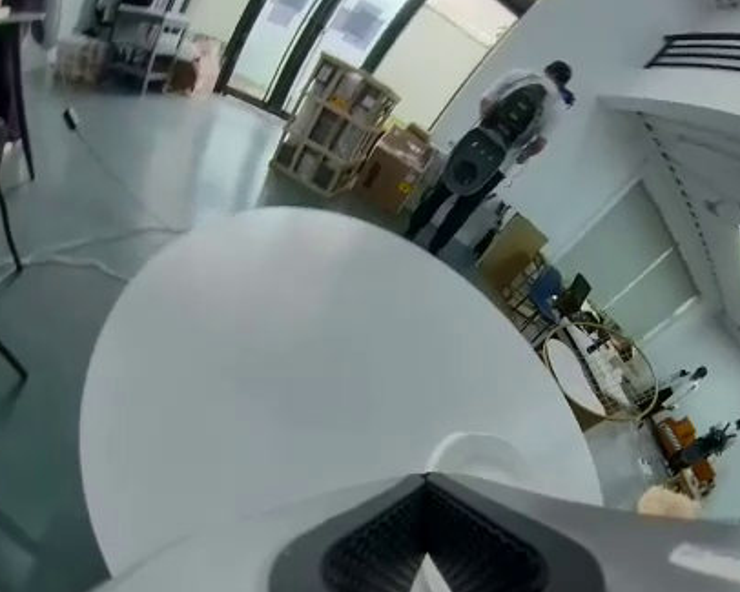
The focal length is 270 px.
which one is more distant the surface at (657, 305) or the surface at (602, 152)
surface at (657, 305)
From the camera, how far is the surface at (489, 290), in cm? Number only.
301
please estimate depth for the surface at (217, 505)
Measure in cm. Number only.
10
